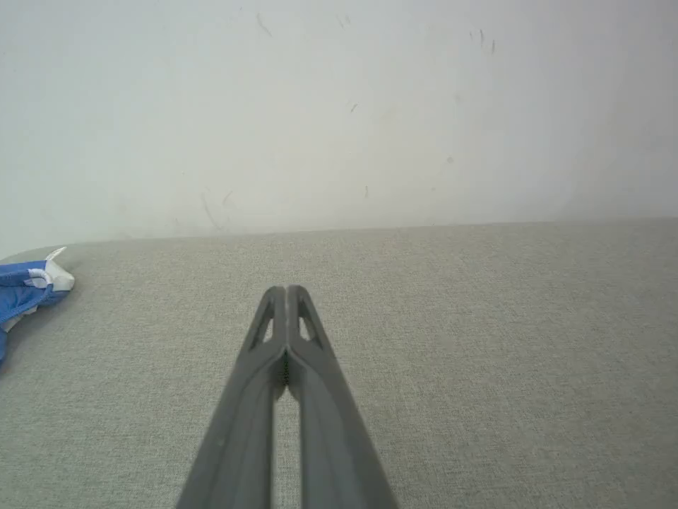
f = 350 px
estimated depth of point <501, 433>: 22 cm
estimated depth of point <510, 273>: 37 cm
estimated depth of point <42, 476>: 18 cm
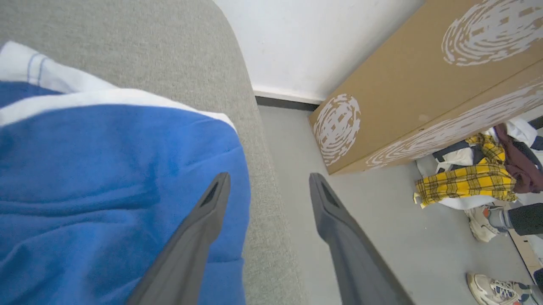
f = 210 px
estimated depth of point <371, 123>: 55 cm
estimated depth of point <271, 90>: 64 cm
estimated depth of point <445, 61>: 41 cm
